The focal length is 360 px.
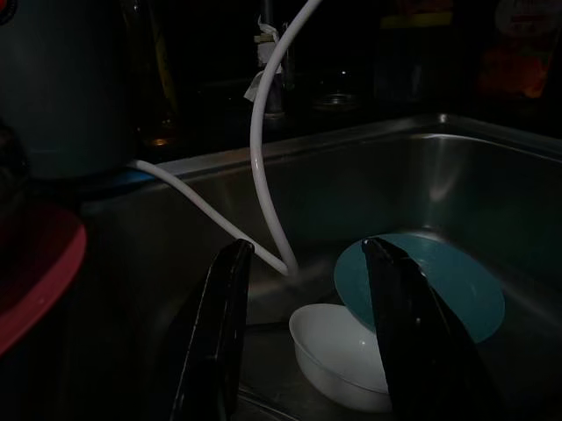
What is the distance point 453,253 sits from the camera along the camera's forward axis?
52.1cm

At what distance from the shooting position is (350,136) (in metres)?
0.483

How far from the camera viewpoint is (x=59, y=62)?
298mm

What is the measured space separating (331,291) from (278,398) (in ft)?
0.522

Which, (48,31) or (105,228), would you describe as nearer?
(48,31)

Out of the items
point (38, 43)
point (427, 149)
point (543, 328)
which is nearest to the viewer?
point (38, 43)

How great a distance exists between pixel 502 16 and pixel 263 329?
516mm

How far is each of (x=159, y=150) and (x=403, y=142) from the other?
0.325 metres

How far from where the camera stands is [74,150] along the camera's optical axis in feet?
1.070

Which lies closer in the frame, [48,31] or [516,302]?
[48,31]

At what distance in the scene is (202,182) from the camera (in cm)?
41.1

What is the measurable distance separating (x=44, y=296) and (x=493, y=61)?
58.6cm

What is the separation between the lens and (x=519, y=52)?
483mm

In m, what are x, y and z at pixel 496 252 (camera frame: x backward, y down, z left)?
(-0.481, 0.060, -0.291)

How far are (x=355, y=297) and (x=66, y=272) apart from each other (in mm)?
348

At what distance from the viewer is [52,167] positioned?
0.326 meters

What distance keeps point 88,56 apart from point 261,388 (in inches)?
14.25

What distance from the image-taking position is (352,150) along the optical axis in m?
0.476

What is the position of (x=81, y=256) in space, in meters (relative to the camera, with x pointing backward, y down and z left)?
(-0.204, 0.028, 0.113)

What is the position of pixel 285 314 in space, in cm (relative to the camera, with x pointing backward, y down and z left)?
(-46.0, 13.7, -0.6)

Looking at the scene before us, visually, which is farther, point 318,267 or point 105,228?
point 318,267

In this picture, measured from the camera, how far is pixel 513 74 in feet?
1.623

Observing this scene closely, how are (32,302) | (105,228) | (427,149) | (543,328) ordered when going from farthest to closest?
(427,149)
(543,328)
(105,228)
(32,302)
